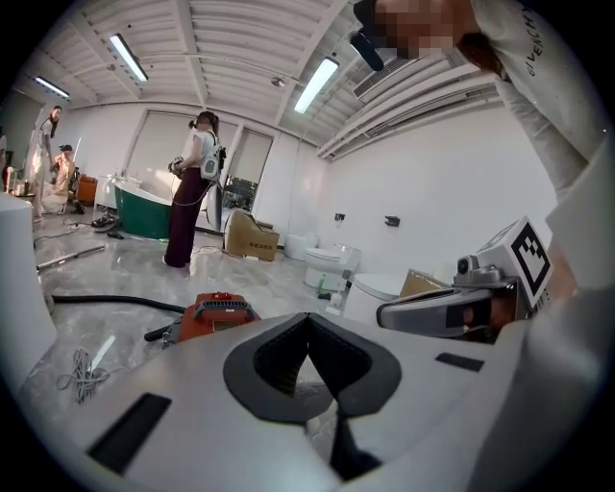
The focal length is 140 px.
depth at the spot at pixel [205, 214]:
8.9 ft
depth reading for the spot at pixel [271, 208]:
10.5 ft
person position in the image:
[193, 186]
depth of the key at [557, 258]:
Key not visible
